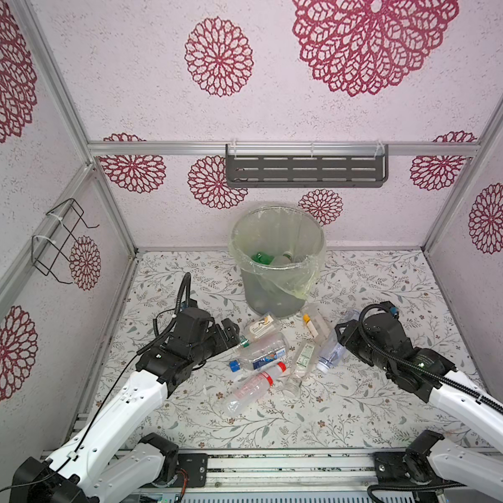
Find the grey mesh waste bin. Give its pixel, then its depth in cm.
(278, 250), 105.6 cm
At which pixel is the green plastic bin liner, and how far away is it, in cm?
(284, 247), 105.4 cm
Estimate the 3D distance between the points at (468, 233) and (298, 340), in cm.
67.8
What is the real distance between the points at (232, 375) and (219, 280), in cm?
36.7
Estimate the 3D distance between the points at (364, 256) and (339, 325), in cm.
52.2
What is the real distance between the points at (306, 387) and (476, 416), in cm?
46.8
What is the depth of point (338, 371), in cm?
91.9
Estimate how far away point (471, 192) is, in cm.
103.6
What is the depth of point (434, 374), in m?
0.530
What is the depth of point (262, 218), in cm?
96.2
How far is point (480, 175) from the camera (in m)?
0.993
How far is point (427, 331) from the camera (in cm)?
100.3
